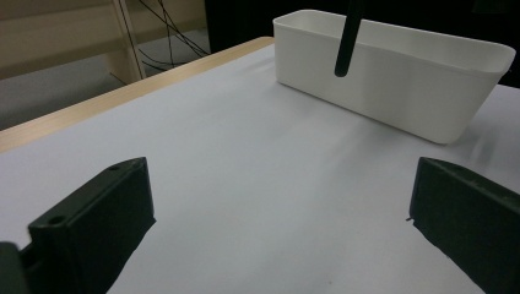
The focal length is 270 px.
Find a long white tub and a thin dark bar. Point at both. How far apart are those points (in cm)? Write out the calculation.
Long white tub: pixel (393, 74), depth ≈ 30.1 cm
Thin dark bar: pixel (347, 37), depth ≈ 21.5 cm
Difference across the image ≈ 8.1 cm
Depth difference = 30.1 − 21.5 = 8.6 cm
Distance = √(difference across the image² + depth difference²) = √(8.1² + 8.6²) = 11.8 cm
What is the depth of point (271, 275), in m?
0.197
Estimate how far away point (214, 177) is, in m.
0.275
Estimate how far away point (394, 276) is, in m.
0.197
